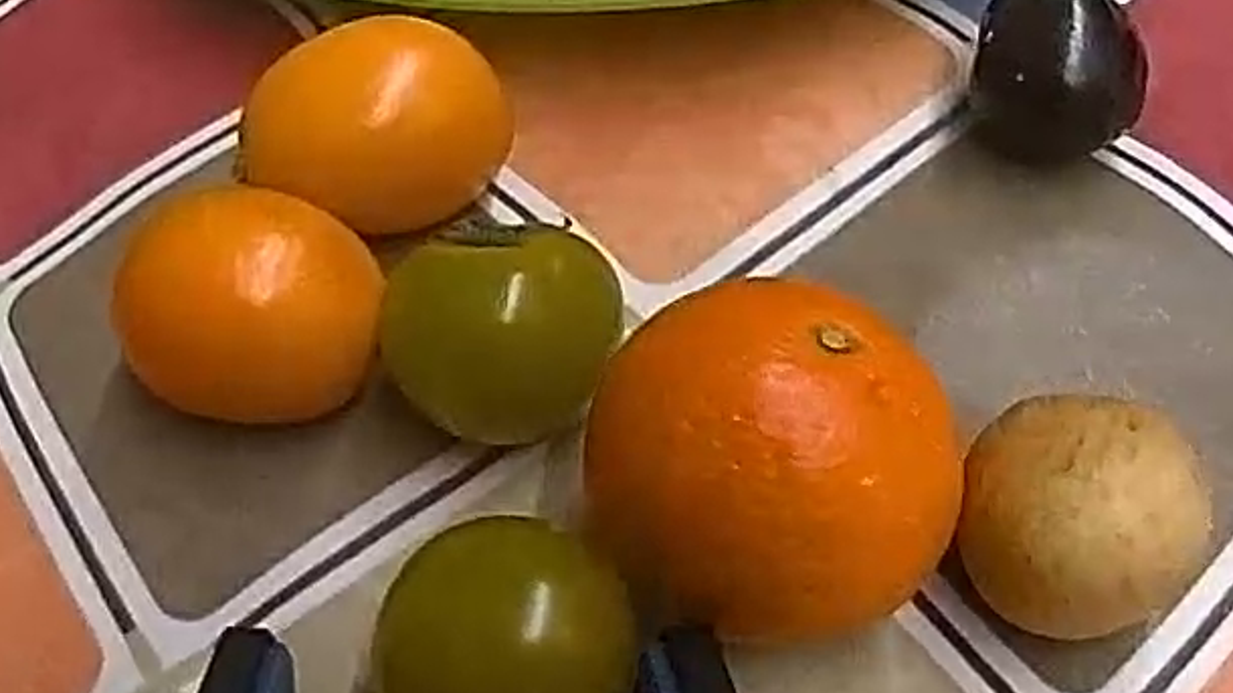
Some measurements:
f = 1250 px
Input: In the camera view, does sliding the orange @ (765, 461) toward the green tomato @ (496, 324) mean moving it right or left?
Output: left
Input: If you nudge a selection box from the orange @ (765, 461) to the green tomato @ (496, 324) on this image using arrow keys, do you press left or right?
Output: left
